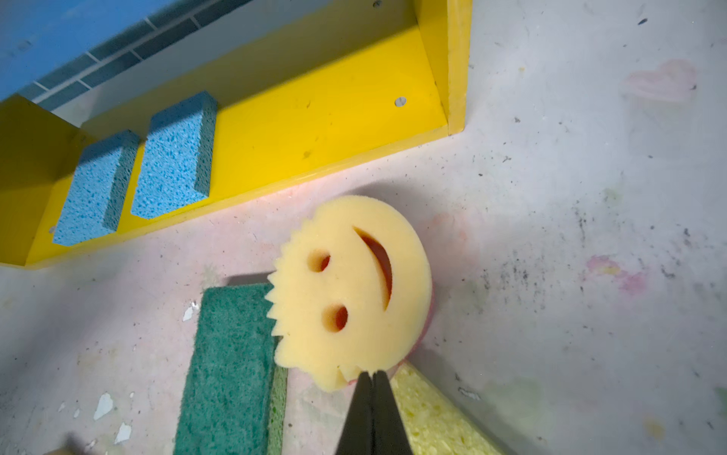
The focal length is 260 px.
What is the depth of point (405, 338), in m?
0.13
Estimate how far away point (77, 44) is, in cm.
12.0
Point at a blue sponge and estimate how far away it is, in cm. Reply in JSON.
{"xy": [172, 185], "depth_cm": 24.0}
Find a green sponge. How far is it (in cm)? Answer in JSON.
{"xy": [233, 400], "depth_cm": 16.9}
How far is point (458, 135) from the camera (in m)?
0.20
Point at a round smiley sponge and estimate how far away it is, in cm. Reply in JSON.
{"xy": [349, 296], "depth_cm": 14.7}
